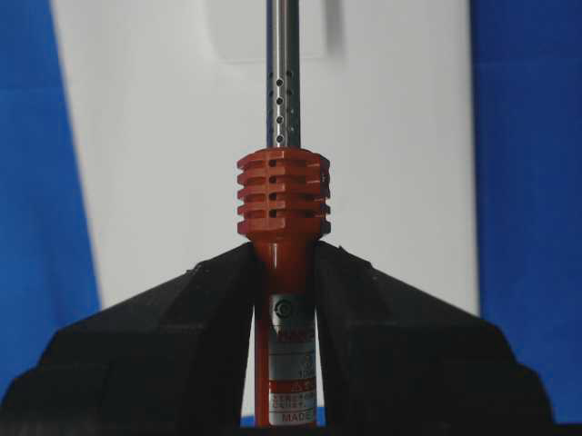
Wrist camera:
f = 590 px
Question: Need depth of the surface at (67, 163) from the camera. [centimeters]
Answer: 33 cm

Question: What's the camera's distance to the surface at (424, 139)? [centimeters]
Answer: 35 cm

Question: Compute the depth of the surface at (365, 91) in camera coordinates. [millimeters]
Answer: 338 mm

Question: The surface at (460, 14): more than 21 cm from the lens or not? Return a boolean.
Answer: true

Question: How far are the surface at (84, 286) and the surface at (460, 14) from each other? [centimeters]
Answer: 27 cm

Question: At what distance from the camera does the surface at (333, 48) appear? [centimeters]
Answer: 33 cm

